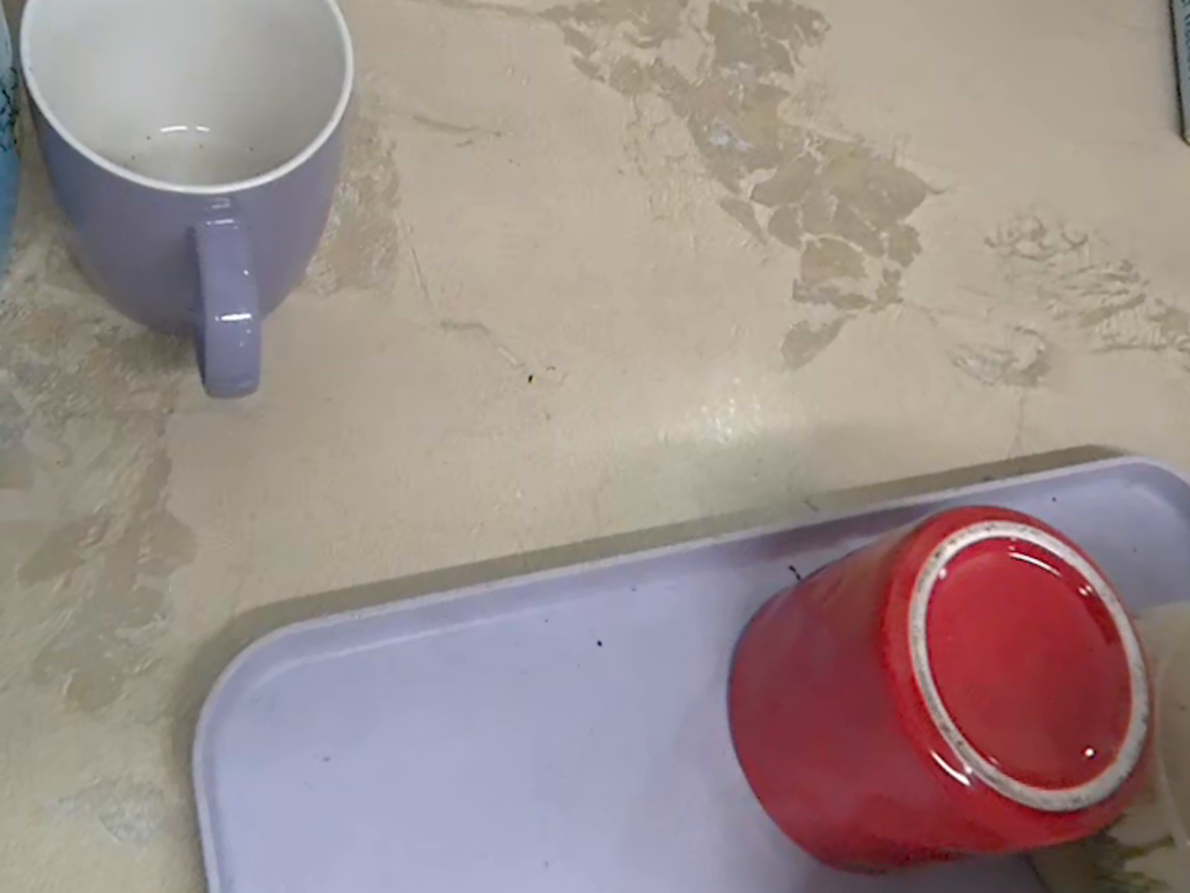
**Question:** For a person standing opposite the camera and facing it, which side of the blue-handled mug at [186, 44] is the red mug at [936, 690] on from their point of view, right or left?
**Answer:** Left.

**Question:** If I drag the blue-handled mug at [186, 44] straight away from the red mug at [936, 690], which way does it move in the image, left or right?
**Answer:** Left.

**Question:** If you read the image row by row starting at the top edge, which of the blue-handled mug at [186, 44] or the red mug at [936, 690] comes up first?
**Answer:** The blue-handled mug.

